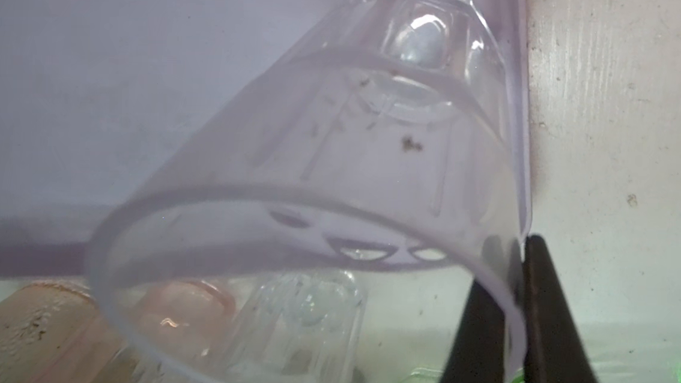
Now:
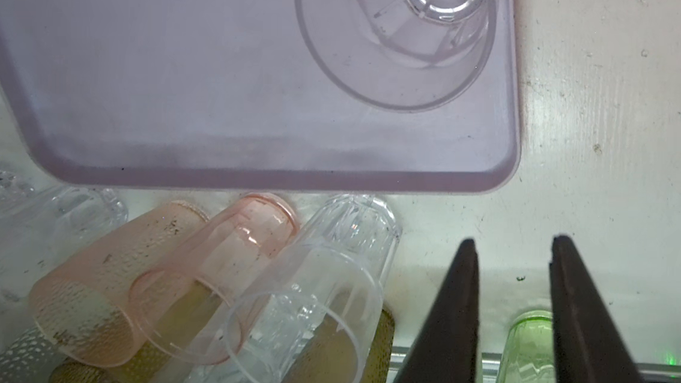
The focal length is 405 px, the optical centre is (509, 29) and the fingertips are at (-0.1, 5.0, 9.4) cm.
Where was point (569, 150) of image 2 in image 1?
[594, 203]
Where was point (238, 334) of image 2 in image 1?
out of view
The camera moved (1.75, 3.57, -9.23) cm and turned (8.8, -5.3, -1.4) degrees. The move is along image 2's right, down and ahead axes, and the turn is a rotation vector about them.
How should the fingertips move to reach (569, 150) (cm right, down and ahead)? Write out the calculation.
Same point in image 1: (594, 203)
Lens distortion: small
Corrected for the turn = (594, 203) rotated by (-8.8, 5.3, 1.4) degrees = (638, 291)
Parallax in y = 291 - 150 = 141 px
Pixels from centre = 291 - 29 = 262 px
Depth = (focal length * move down - pixels from centre * move ahead) / parallax = (405 * 3.57 - 262 * (-9.23)) / 141 = (1445.85 - (-2418.26)) / 141 = 3864.11 / 141 = 27.4 cm
Right of the camera: about 4.1 cm
Down from the camera: about 7.7 cm
From the fingertips = (right, down, depth) - fingertips = (4.1, 7.7, 27.4) - (-0.1, 5.0, 9.4) = (4.2, 2.7, 18.0) cm
Is that point where the fingertips would close? no
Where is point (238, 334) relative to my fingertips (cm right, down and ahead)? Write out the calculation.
Same point in image 1: out of view, so can't triangulate
Depth: about 24.7 cm
Right of the camera: about -16.5 cm
Down from the camera: about 17.5 cm
From the fingertips = (right, down, depth) - fingertips = (-16.5, 17.5, 24.7) - (-0.1, 5.0, 9.4) = (-16.4, 12.5, 15.3) cm
Is that point where the fingertips would close? no
